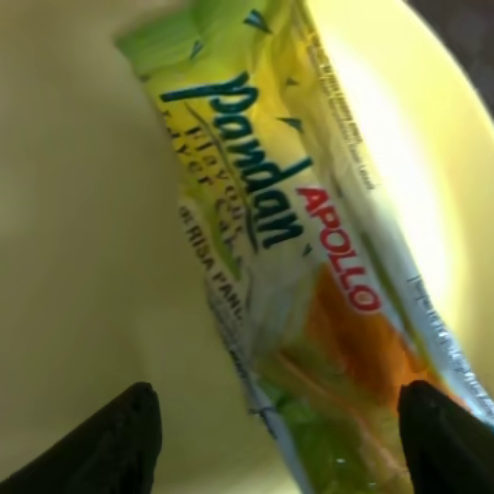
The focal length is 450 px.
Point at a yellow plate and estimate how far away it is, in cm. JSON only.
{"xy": [18, 297], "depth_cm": 9.7}
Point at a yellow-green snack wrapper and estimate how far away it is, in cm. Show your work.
Position in the image: (335, 335)
Edges: (211, 309), (392, 216)
Size in pixels = √((392 − 211)² + (309 − 216)²) = 203 px
Actual size ≈ 4.5 cm
Distance = focal length × actual size ÷ size in pixels = 450 × 4.5 ÷ 203 = 10.0 cm
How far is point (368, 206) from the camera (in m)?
0.093
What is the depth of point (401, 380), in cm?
9.6
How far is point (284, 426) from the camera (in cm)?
9.5
